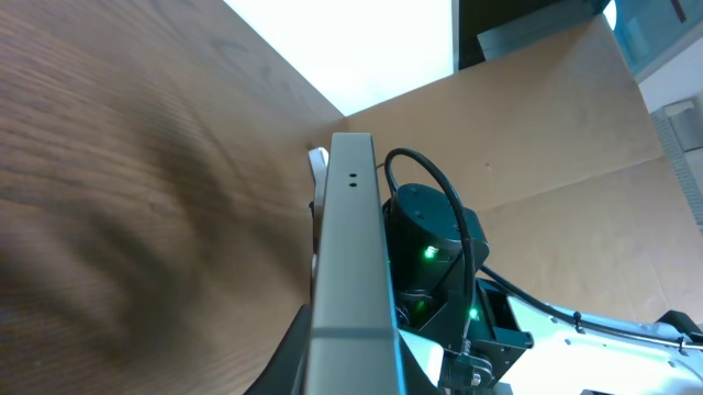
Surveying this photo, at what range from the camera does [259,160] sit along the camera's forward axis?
512 millimetres

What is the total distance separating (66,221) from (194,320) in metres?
0.129

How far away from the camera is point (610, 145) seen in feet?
3.056

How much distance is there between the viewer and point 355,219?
0.096 metres

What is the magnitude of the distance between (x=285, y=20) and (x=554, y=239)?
33.04 inches

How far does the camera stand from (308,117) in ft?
2.615

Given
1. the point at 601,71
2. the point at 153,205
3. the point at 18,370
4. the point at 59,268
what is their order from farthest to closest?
the point at 601,71 → the point at 153,205 → the point at 59,268 → the point at 18,370

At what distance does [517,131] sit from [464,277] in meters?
0.902

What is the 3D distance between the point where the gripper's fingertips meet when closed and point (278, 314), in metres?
0.368

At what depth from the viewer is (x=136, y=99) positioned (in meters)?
0.318

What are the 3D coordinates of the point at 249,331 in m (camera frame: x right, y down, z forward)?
(-0.110, 0.141, 0.373)

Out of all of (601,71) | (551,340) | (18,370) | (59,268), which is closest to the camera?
(18,370)

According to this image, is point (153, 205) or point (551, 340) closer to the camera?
point (551, 340)

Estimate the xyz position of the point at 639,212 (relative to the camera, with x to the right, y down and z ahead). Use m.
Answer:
(0.720, 0.037, 0.894)

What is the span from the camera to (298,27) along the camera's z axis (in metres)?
0.682

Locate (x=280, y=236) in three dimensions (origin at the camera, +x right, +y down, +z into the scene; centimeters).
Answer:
(-10.4, 5.4, 50.1)

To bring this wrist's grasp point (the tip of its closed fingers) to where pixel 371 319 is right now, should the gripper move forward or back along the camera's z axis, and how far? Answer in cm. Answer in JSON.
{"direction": "back", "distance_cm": 2.5}

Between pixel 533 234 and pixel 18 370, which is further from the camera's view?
pixel 533 234

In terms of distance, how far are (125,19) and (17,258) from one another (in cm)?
24.7

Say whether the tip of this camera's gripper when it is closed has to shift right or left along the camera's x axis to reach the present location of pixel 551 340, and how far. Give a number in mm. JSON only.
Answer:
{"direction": "right", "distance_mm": 153}

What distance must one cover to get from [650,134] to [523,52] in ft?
1.300

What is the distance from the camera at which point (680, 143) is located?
270.9 cm

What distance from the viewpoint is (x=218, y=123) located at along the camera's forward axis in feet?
1.427

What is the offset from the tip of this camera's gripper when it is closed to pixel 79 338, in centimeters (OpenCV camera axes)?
(-16.6, 5.2, 11.9)

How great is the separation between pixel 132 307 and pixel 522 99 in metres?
1.052

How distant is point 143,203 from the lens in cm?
29.0

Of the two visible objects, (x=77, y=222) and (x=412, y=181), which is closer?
(x=77, y=222)
